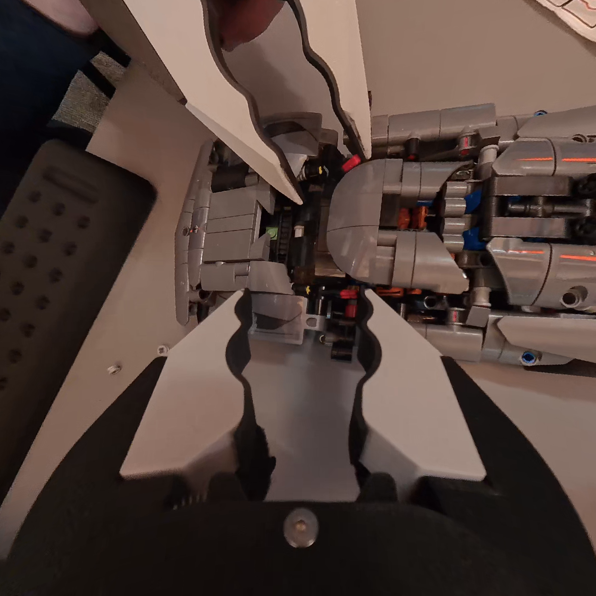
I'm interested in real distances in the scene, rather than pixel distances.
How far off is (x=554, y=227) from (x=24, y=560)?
17.2 cm

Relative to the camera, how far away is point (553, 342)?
11.8cm

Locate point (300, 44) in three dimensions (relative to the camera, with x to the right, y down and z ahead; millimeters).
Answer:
(3, -181, 233)

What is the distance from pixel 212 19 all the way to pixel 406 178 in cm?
9.9

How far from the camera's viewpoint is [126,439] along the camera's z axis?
0.066 m

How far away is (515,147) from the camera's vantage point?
0.410ft

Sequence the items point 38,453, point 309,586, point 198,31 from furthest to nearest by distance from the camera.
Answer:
1. point 38,453
2. point 198,31
3. point 309,586

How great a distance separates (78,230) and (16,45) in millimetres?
140

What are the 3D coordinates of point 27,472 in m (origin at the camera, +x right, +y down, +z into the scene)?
(-0.204, 0.134, 0.224)

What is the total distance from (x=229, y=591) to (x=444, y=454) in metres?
0.048

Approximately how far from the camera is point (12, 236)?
0.234 meters

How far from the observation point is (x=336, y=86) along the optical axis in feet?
0.428

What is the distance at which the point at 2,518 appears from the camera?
0.728ft

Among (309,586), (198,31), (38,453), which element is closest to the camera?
(309,586)

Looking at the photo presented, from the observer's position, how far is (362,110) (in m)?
0.138

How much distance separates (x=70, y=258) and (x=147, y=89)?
14.8 cm

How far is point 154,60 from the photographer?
0.417 feet

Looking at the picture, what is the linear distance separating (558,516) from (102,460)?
0.292 feet

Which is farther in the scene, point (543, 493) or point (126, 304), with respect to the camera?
point (126, 304)

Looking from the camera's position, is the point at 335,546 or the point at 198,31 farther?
the point at 198,31

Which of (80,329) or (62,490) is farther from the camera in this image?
(80,329)

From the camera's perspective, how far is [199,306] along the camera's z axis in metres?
0.184

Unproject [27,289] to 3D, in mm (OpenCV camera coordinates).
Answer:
(-195, -4, 225)
